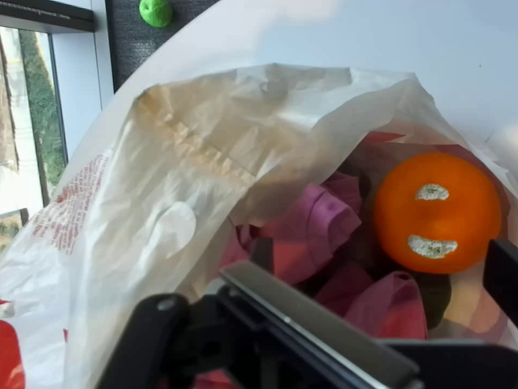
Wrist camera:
Q: Judging by the image, how wide do you think the orange ball-like fruit @ (437, 213) is in inches? No need to be exact.
A: about 3 in
Q: Please estimate how far the bag @ (174, 161) lies from the orange ball-like fruit @ (437, 213). (Unit: inches) No need to be exact.
A: about 6 in
Q: Of the orange ball-like fruit @ (437, 213) and the bag @ (174, 161), which lies nearer to the camera?
A: the bag
